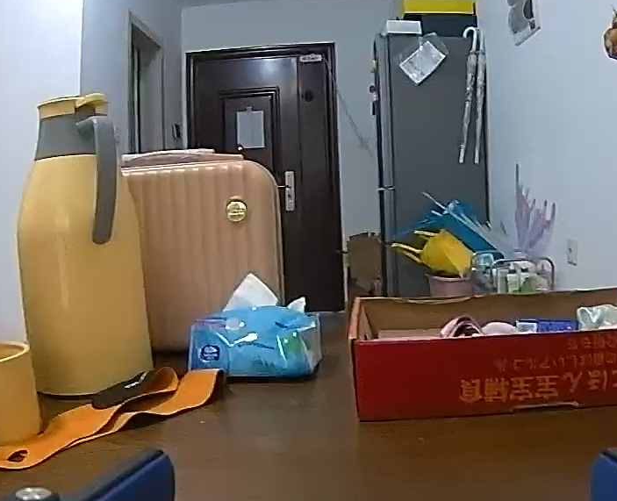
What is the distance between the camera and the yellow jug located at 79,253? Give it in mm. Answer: 625 millimeters
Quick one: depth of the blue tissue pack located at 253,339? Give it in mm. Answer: 671 millimeters
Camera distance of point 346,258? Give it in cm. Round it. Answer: 487 centimeters
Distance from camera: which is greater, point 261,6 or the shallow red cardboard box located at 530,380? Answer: Point 261,6
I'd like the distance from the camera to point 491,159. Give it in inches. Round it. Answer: 128 inches
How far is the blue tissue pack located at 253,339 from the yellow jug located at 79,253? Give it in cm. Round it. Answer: 20 centimeters
